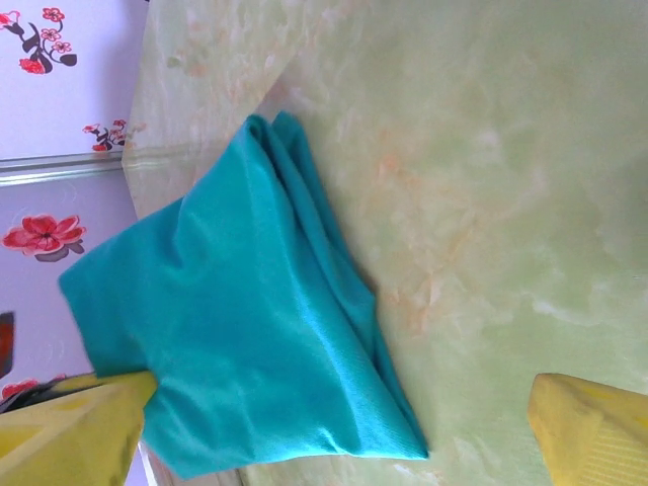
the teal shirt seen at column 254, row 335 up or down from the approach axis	Down.
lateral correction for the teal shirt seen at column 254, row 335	Left by 4.7 cm.
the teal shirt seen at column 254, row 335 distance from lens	24.5 cm.
